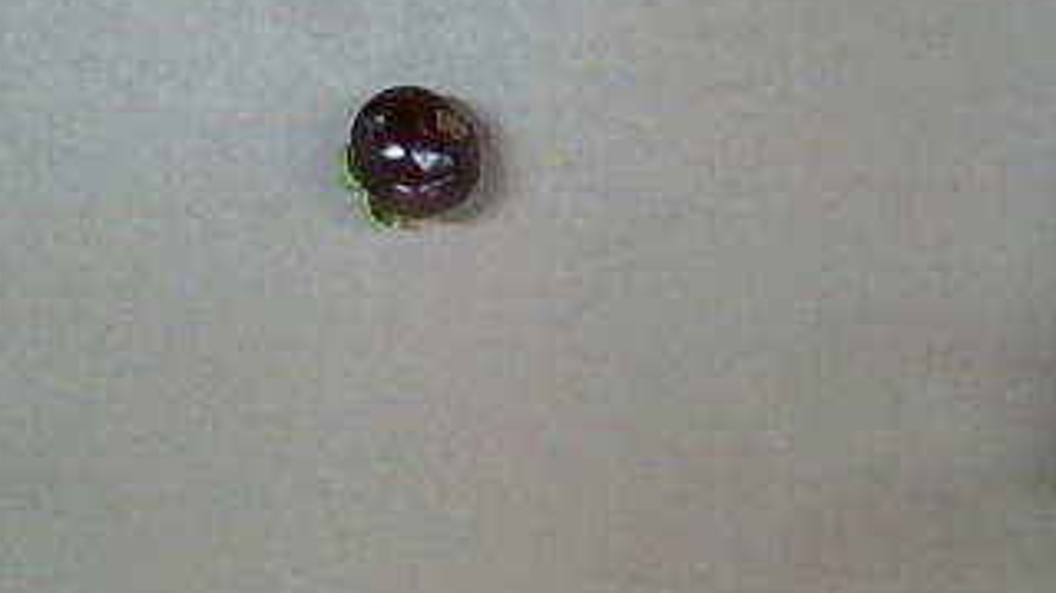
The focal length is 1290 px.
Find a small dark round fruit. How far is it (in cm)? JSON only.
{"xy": [412, 157], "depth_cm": 57.1}
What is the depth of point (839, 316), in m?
0.63
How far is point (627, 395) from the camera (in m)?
0.64
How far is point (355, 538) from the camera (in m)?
0.65
